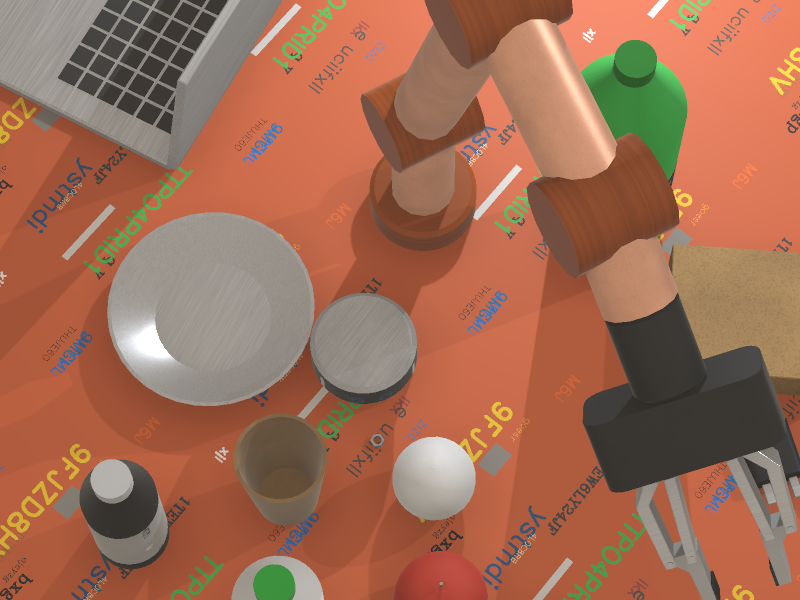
Give me the range from the camera to pixel (x=158, y=522). Report lengths in m.

1.93 m

Between the cup @ (x=281, y=466) and the ball @ (x=434, y=478), how far is it? Report lengths in m.

0.14 m

The can @ (x=363, y=348): more than 5 m from the lens or not?

No

Depth of the ball @ (x=434, y=478) from the viewer? Report lengths in m.

1.95 m

